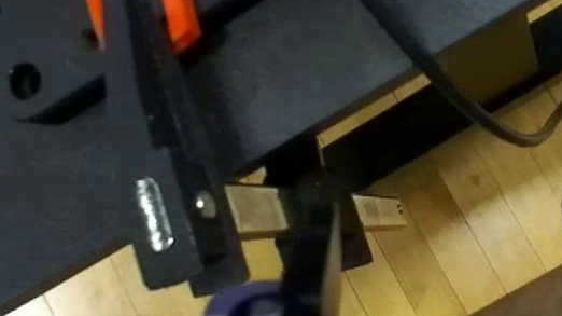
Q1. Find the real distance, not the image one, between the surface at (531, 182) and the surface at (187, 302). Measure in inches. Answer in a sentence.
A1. A straight line from the surface at (531, 182) to the surface at (187, 302) would be 19.6 inches long.

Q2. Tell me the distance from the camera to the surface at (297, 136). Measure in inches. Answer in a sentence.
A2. The z-distance from the camera to the surface at (297, 136) is 9.6 inches.

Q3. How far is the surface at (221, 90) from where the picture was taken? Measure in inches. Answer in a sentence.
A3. From the viewpoint of this photo, the surface at (221, 90) is 9.8 inches away.

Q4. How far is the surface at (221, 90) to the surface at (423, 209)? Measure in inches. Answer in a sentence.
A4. The real-world distance between the surface at (221, 90) and the surface at (423, 209) is approximately 31.2 inches.

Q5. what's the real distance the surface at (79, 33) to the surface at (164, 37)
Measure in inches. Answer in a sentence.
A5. The real-world distance between the surface at (79, 33) and the surface at (164, 37) is approximately 1.4 inches.

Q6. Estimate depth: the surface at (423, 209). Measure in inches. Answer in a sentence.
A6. Seen from the camera, the surface at (423, 209) lies at a depth of 39.8 inches.

